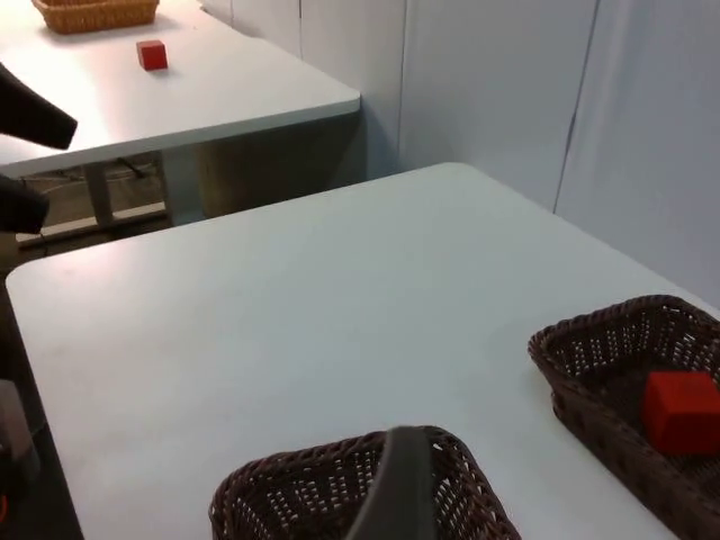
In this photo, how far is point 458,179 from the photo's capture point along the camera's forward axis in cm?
105.9

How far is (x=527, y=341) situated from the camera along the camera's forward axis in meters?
0.73

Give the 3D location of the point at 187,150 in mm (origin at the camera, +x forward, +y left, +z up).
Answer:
(1286, 320, 260)

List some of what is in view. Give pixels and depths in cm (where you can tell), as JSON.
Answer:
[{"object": "small red block", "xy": [152, 54], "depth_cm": 143.5}, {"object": "light wicker basket", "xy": [96, 12]}]

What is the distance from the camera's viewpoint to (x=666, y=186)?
798mm

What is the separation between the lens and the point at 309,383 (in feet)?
2.20

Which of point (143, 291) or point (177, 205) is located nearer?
point (143, 291)

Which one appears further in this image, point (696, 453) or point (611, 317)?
point (611, 317)

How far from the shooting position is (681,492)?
1.614 ft

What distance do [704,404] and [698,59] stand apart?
0.38 metres

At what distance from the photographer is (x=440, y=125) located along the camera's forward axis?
45.07 inches

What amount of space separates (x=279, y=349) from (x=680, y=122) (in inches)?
19.76

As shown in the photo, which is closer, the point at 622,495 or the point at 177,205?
the point at 622,495

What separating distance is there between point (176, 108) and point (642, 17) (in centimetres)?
82.2

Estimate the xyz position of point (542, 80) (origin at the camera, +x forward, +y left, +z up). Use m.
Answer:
(0.917, -0.244, 0.278)

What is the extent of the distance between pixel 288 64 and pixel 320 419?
1.07 meters

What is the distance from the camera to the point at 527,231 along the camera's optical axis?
930mm

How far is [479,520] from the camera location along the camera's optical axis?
0.49m
